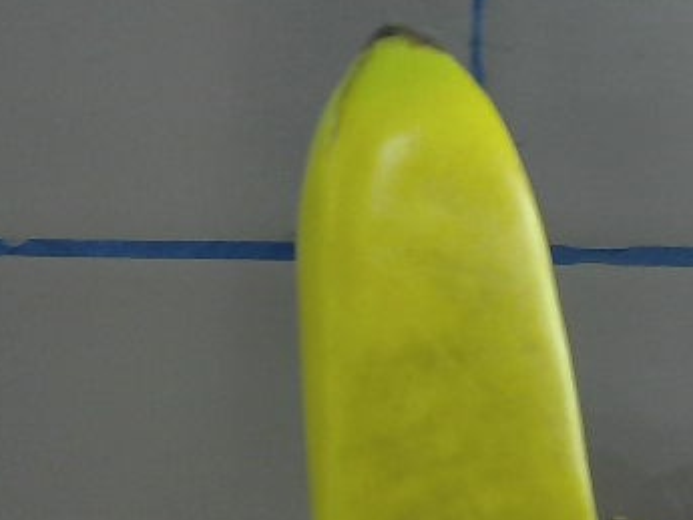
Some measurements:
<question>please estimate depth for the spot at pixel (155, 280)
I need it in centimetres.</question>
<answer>51.6 centimetres.</answer>
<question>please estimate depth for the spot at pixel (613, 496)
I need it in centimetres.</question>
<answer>45.2 centimetres.</answer>
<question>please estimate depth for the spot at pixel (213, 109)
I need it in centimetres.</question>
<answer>51.7 centimetres.</answer>
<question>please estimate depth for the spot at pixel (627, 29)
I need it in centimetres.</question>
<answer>47.0 centimetres.</answer>
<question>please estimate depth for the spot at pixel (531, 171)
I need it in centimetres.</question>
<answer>47.5 centimetres.</answer>
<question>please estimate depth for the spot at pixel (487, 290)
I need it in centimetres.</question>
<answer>12.3 centimetres.</answer>
